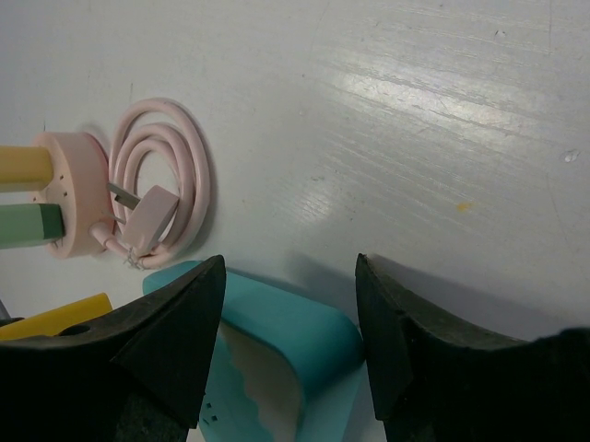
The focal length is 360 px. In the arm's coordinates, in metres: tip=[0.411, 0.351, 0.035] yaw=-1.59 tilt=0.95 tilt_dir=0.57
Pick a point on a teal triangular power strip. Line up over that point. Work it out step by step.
Teal triangular power strip: at (287, 345)
Going straight down, the gripper lands at: (316, 255)
Error right in the image ≈ 0.021 m (measured parallel to the ground, though from here the point appears left of the landing spot)
Error up in the image ≈ -0.020 m
Image right, in the arm's axes = (cos(yaw), sin(yaw)) = (cos(-1.59), sin(-1.59)) = (-0.019, -1.000)
Image up, in the arm's axes = (-sin(yaw), cos(yaw)) = (1.000, -0.019)
Move = error right × image right + error up × image up = 0.021 × (-0.019, -1.000) + (-0.020) × (1.000, -0.019) = (-0.020, -0.021) m
Target = tip + move = (0.411, 0.351) + (-0.020, -0.021) = (0.391, 0.330) m
Length of the move = √((-0.020)² + (-0.021)²) = 0.029 m
Already lined up (within 0.02 m)? 0.029 ≥ 0.02, so no
